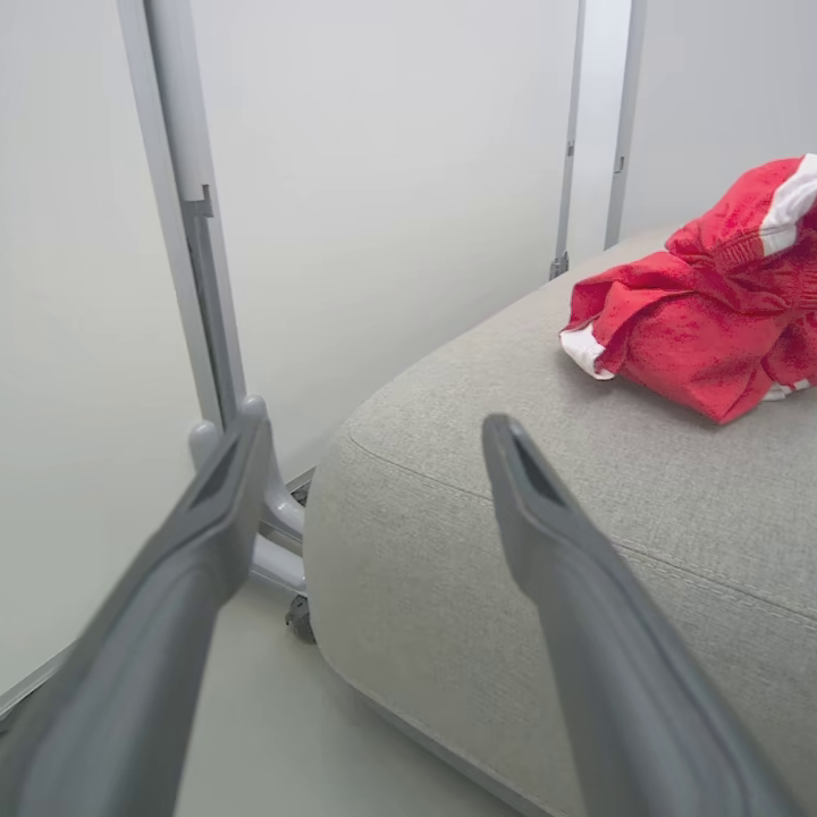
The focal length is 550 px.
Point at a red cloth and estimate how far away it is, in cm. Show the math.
Position in the image: (734, 316)
Edges: (697, 219), (806, 385)
Apparent size = sqrt((806 - 697)^2 + (385 - 219)^2) = 199 px
Real size: about 13.2 cm
Depth = focal length * real size / apparent size = 550 * 13.2 / 199 = 36.5 cm
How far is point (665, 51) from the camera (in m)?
1.227
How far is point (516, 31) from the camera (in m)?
1.055
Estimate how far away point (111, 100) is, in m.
0.494
